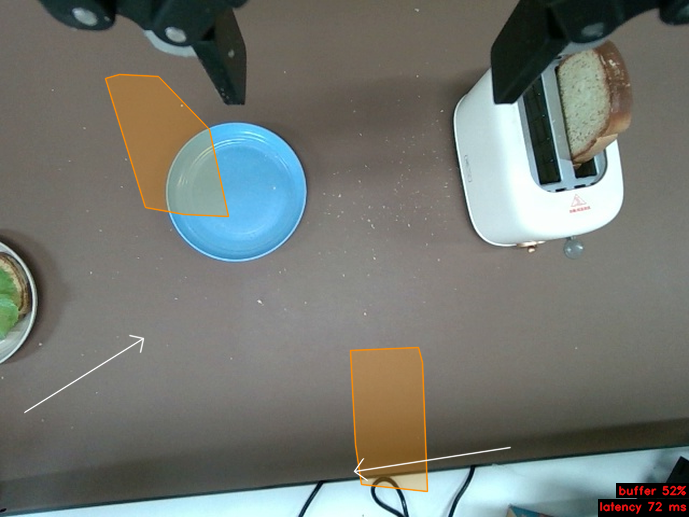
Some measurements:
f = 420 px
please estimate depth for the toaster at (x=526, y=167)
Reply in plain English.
The camera is separated from the toaster at (x=526, y=167) by 459 millimetres.
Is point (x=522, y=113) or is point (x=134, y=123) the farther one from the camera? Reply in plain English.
In terms of distance to the camera, between point (x=522, y=113) and point (x=134, y=123) the larger belongs to point (x=134, y=123).
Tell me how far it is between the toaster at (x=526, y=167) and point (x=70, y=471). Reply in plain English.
A string stretched from the toaster at (x=526, y=167) to point (x=70, y=471) would measure 738 millimetres.
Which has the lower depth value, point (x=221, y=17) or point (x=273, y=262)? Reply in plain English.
Weighing point (x=221, y=17) against point (x=273, y=262) for camera distance, the nearer is point (x=221, y=17).
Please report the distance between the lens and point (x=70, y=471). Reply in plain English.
In this image, the depth of point (x=70, y=471) is roughly 599 millimetres.
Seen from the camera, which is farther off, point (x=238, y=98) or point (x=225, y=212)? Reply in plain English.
Between point (x=238, y=98) and point (x=225, y=212), the object deeper in the scene is point (x=225, y=212).
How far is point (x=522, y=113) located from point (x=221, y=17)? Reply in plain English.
Taking depth into account, point (x=522, y=113) and point (x=221, y=17) are 427 millimetres apart.
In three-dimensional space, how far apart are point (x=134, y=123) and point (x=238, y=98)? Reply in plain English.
A straight line from point (x=134, y=123) to point (x=238, y=98) would be 563 millimetres long.
